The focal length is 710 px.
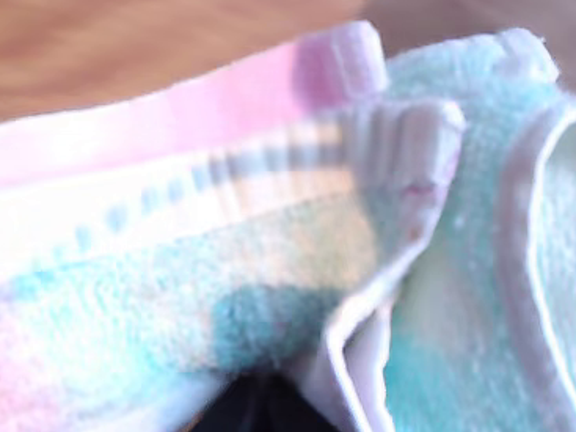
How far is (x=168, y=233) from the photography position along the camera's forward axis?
113 millimetres

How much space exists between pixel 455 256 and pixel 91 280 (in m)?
0.058

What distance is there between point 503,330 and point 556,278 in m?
0.013

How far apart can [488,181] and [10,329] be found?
78 mm

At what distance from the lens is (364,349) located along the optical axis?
11.1 cm

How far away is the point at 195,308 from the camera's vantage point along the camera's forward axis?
0.111 metres

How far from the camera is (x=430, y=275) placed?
115mm

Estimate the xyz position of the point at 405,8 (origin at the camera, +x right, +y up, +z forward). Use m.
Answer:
(0.019, 0.033, 0.118)

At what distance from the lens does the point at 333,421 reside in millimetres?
104

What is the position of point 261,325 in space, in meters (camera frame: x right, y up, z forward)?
(-0.004, -0.017, 0.111)

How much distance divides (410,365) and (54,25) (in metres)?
0.082

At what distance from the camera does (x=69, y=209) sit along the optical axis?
0.112 meters

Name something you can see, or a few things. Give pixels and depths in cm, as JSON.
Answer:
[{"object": "tea towel", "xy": [212, 296], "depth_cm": 11.2}]

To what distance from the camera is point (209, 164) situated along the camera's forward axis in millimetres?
116

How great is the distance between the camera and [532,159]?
11.0cm
